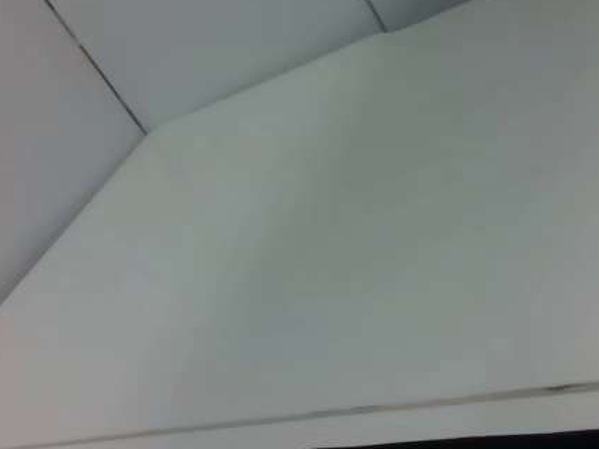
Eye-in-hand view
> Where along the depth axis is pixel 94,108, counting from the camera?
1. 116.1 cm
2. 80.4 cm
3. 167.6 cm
1
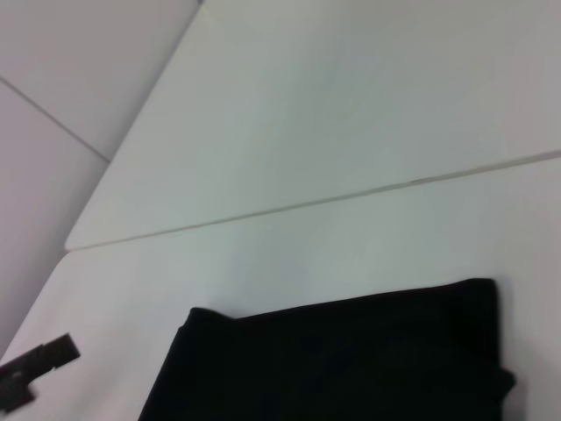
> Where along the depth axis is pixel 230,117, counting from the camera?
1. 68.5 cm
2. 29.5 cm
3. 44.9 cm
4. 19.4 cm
1
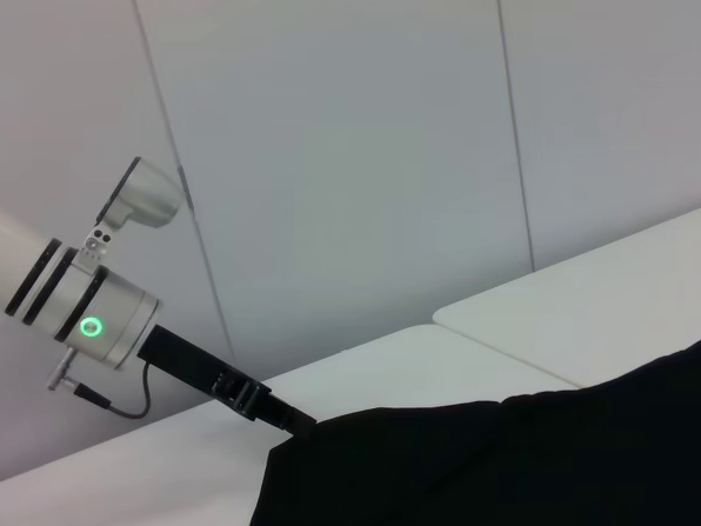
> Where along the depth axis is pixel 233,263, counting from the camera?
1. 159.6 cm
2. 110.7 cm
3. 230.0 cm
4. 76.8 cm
4
